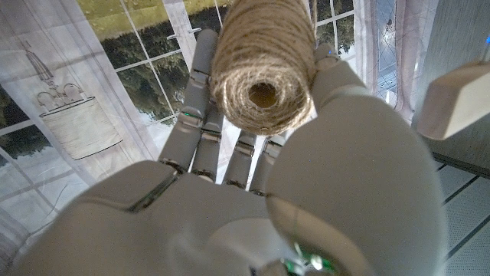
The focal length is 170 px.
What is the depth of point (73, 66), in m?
0.358
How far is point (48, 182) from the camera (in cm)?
41.1
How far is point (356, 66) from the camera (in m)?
0.607
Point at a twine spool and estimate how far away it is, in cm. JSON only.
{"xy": [262, 73], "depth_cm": 8.6}
